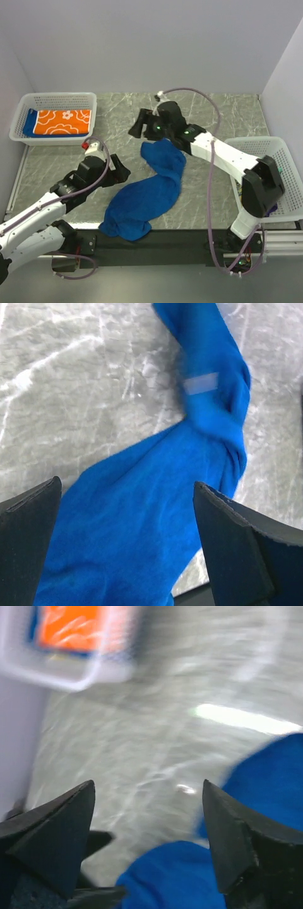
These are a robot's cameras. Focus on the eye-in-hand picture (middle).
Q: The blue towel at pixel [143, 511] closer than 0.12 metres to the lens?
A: Nope
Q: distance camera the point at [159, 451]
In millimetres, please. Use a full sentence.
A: Looking through the camera, the point at [159, 451] is about 291 millimetres away.
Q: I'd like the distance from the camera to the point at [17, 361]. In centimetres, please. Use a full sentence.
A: The point at [17, 361] appears at a camera distance of 21.0 centimetres.
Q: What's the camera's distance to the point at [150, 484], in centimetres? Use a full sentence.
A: From the lens, the point at [150, 484] is about 28.4 centimetres away.
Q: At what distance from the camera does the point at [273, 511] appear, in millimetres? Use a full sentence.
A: From the lens, the point at [273, 511] is about 442 millimetres away.
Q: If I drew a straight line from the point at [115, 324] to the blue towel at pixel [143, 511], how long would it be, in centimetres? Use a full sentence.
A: The distance from the point at [115, 324] to the blue towel at pixel [143, 511] is 20.8 centimetres.
